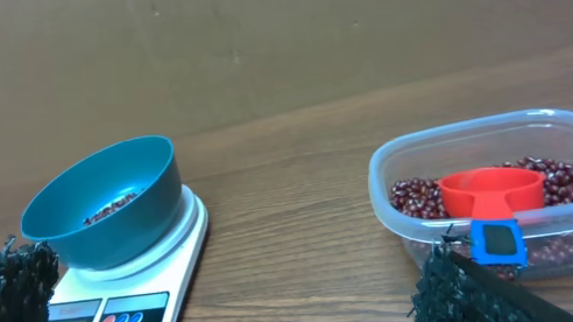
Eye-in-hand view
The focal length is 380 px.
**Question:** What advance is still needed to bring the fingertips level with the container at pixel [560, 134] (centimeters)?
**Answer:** 18.4 centimeters forward.

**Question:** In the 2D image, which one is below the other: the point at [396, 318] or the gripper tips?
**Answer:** In the 2D image, the point at [396, 318] is below the gripper tips.

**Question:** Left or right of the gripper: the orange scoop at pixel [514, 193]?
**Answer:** I'm going with right.

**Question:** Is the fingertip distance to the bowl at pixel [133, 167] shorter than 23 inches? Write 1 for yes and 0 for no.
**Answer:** 1

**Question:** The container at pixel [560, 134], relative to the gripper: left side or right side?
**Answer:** My answer: right.

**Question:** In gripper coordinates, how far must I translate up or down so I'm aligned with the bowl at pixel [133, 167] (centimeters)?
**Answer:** The up/down offset of the bowl at pixel [133, 167] from the tool axis, in gripper coordinates, is 17.0 centimeters down.

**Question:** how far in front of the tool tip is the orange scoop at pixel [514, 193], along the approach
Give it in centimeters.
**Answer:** 13.0 centimeters from the fingertips.

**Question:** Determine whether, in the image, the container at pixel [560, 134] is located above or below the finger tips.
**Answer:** The container at pixel [560, 134] appears above the finger tips in the image.

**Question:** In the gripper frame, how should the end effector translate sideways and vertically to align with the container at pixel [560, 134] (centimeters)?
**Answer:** The alignment correction needed for the container at pixel [560, 134] in the gripper's own frame is 23.8 centimeters right and 5.2 centimeters down.

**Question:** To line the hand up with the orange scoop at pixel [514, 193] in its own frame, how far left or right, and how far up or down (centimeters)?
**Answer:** The gripper should go 17.3 centimeters right and 6.8 centimeters down.

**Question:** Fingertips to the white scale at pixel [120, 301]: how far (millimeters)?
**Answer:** Approximately 300 millimeters.

